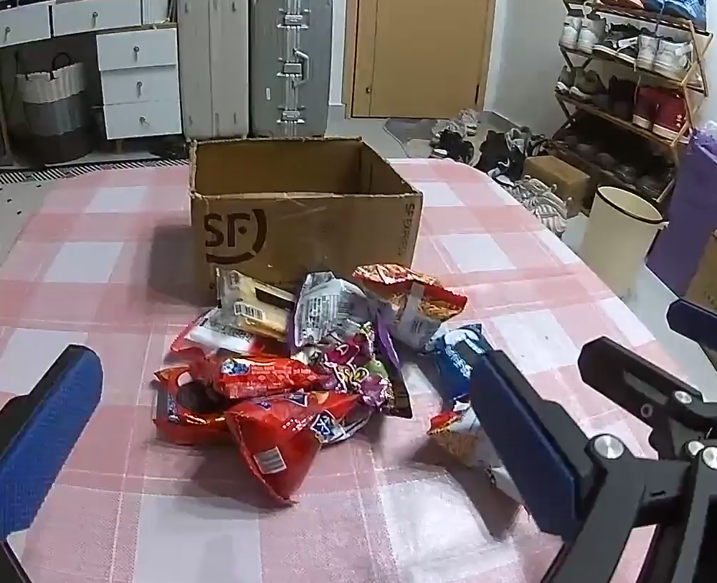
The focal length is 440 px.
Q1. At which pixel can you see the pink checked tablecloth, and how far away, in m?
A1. 224,547, 0.28 metres

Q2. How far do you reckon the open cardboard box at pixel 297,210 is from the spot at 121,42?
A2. 2.13 metres.

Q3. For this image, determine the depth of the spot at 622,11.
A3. 1.59 metres.

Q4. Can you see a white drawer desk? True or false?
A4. True.

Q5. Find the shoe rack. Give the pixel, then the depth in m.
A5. 634,59, 1.60 metres

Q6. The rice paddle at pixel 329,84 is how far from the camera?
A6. Can't see any rice paddle.

